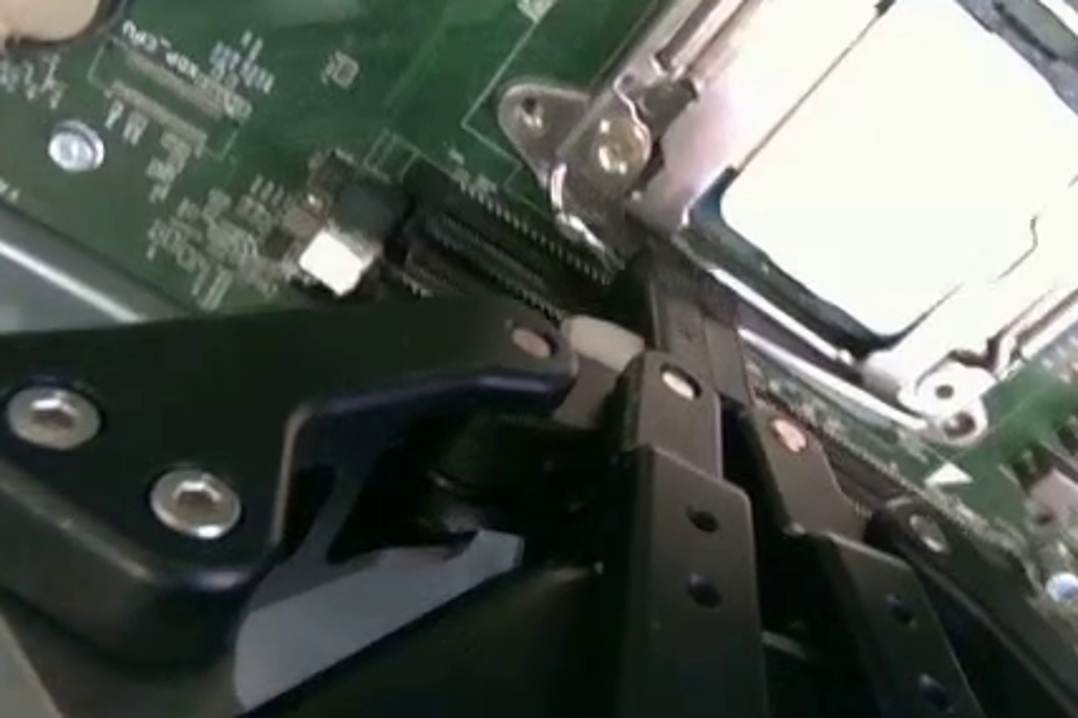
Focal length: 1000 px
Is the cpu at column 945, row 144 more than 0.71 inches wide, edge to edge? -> Yep
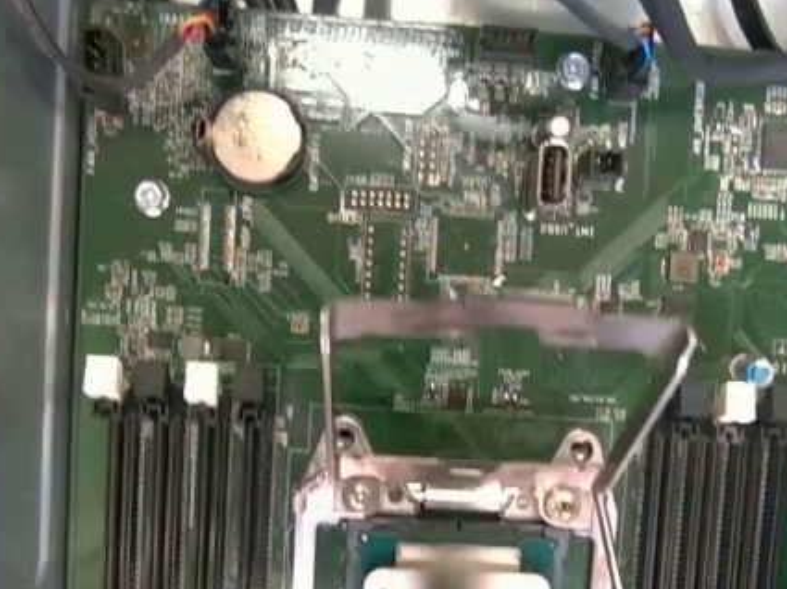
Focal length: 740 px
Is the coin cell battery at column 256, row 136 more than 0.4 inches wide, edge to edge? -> Yep
